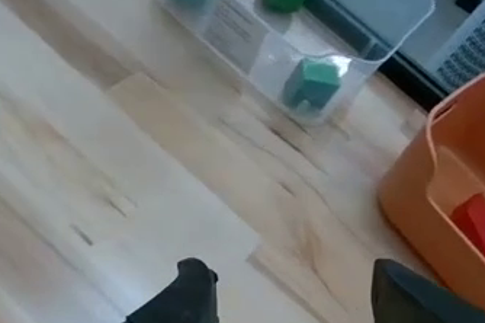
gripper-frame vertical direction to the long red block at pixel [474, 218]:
Down.
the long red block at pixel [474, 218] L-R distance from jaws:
Right 16 centimetres.
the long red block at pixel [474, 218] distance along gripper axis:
23 centimetres.
